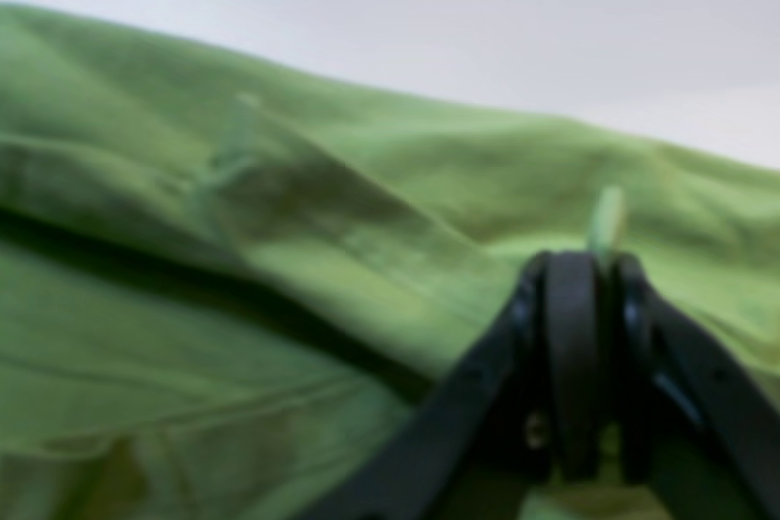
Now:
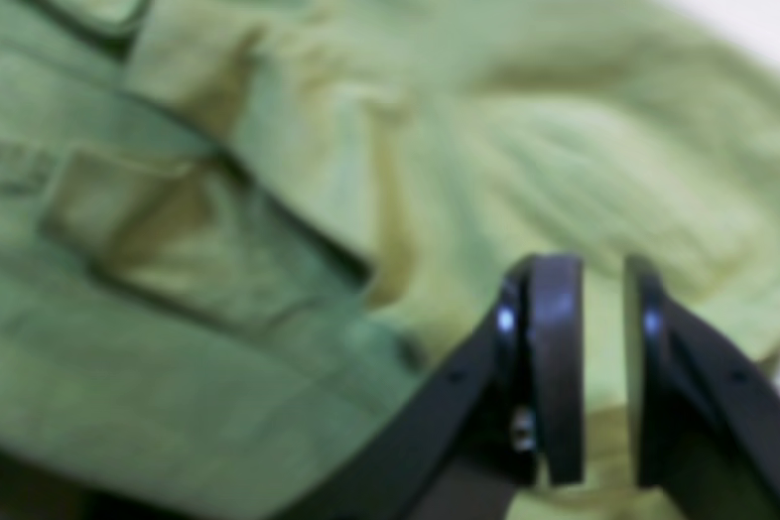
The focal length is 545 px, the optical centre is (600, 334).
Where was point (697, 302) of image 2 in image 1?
hidden
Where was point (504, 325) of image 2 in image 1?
on the gripper
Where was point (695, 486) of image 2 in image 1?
on the gripper
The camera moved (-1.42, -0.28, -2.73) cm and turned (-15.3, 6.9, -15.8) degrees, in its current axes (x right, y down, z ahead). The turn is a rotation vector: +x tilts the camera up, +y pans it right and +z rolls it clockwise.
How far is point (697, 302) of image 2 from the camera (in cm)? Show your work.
In image 1: hidden, so can't triangulate
Depth: about 19.5 cm
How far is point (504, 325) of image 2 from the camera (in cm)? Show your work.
In image 1: it moves with the camera, so can't triangulate
Depth: about 9.3 cm
